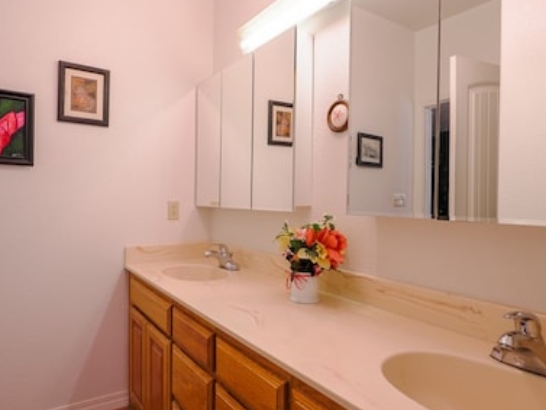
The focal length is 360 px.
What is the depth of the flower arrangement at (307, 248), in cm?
127.9
